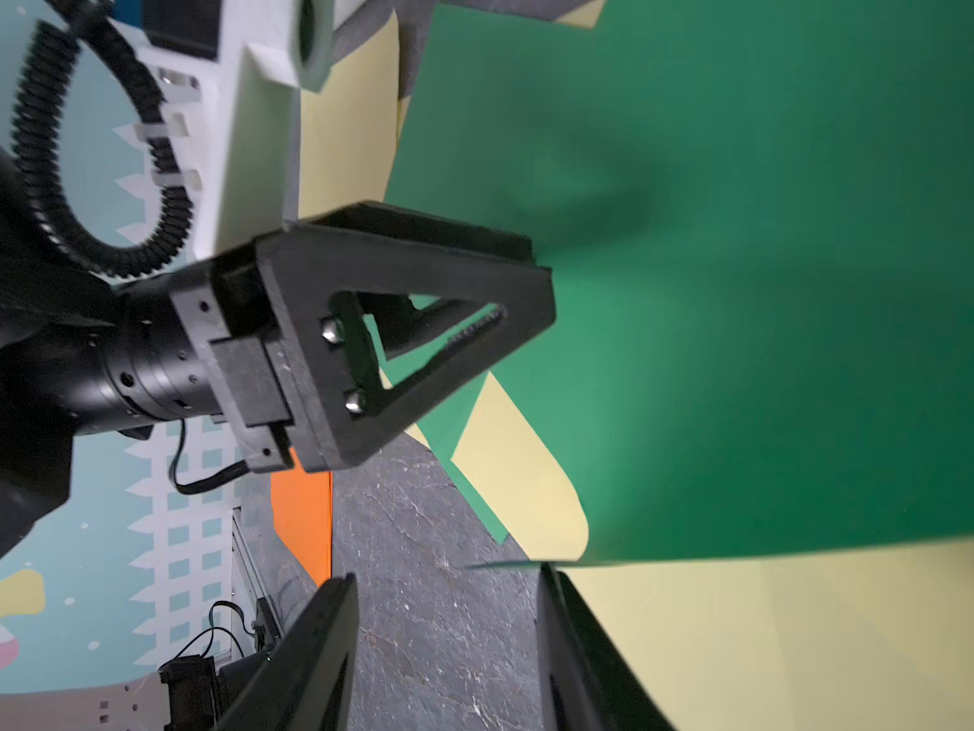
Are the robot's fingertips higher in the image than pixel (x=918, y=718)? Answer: yes
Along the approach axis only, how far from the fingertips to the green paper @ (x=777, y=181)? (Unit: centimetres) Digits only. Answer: 6.3
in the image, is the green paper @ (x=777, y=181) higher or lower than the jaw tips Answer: higher
